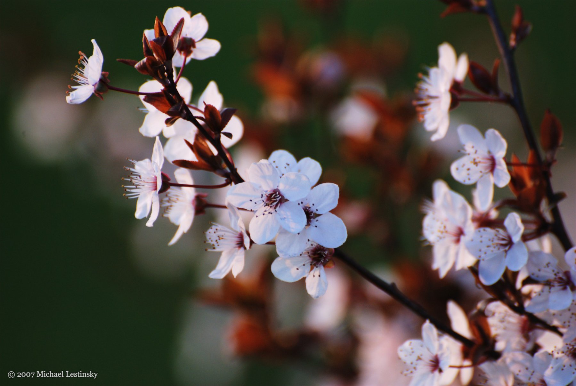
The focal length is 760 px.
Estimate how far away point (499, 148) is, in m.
0.21
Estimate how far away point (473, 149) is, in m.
0.21
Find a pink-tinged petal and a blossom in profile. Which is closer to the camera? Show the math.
Pink-tinged petal: pixel (94, 64), depth ≈ 19.6 cm
Blossom in profile: pixel (449, 229), depth ≈ 22.0 cm
Depths: 19.6 < 22.0
Closer: pink-tinged petal
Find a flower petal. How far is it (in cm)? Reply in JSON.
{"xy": [291, 268], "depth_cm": 19.5}
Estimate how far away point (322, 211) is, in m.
0.19
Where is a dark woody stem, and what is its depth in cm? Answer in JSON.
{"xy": [405, 301], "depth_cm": 20.0}
